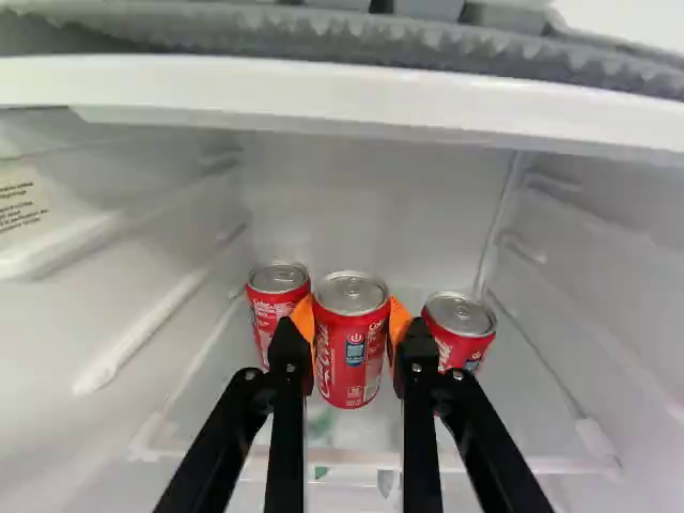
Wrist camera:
Relative to the camera, pixel [343, 206] is deeper than the inner wall at [80, 310] by 22.4 cm.
The depth of pixel [535, 105] is 8.6 cm.
Of pixel [409, 115] and pixel [291, 195], the shallower in depth is pixel [409, 115].
Ranking pixel [596, 348] and pixel [67, 134] by depth, the farther comes out as pixel [596, 348].
